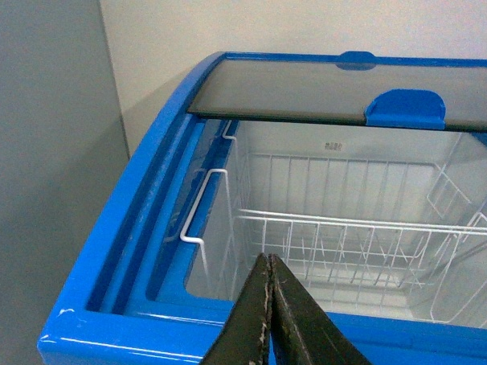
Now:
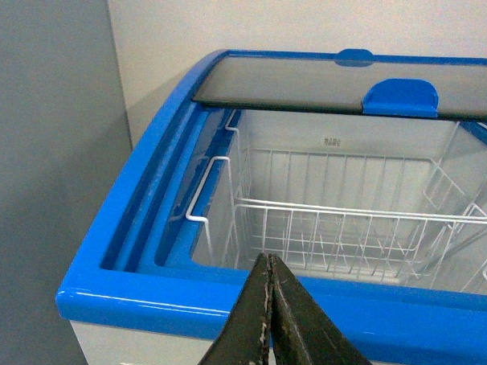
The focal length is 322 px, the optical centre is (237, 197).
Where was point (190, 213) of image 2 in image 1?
[185, 233]
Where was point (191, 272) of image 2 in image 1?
[185, 308]
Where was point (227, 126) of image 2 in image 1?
[225, 135]
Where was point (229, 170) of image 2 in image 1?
[226, 182]
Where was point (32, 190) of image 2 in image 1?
[24, 202]
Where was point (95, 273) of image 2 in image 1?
[80, 317]
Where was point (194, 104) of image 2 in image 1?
[189, 116]
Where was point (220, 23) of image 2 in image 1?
[218, 24]
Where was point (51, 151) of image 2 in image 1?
[44, 160]
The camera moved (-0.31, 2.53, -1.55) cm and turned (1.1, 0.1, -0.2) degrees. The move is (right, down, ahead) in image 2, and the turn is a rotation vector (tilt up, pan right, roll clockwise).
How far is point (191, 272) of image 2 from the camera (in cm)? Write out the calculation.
Same point in image 1: (185, 308)
Lens distortion: small
Without the rotation = (185, 308) rotated by (-1.1, -0.1, 0.2) degrees = (184, 315)
Shift in y = 315 - 272 = 43 px
Pixels from centre = 315 - 197 = 118 px
Depth = (focal length * move down - pixels from centre * move ahead) / shift = (322 * 2.53 - 118 * (-1.55)) / 43 = (814.66 - (-182.9)) / 43 = 997.56 / 43 = 23.2 cm
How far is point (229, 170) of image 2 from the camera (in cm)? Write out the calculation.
Same point in image 1: (226, 182)
Lens distortion: small
Without the rotation = (226, 182) rotated by (-1.1, -0.1, 0.2) degrees = (225, 188)
Shift in y = 188 - 170 = 18 px
Pixels from centre = 188 - 197 = -9 px
Depth = (focal length * move down - pixels from centre * move ahead) / shift = (322 * 2.53 - (-9) * (-1.55)) / 18 = (814.66 - 13.95) / 18 = 800.71 / 18 = 44.5 cm
